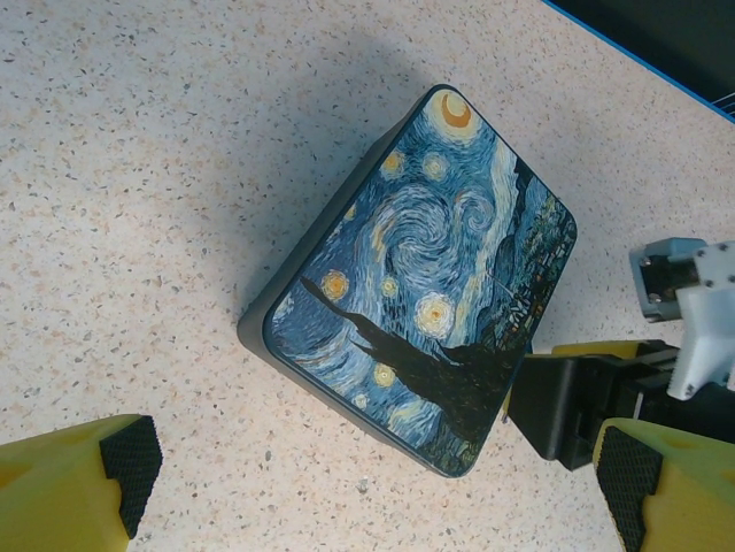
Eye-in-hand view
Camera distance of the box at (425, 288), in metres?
0.221 m.
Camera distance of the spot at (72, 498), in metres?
0.069 m.
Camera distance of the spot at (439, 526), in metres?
0.292 m.
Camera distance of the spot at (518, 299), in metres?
0.248 m.
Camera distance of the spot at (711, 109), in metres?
0.530 m.
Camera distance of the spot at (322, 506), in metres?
0.261 m.
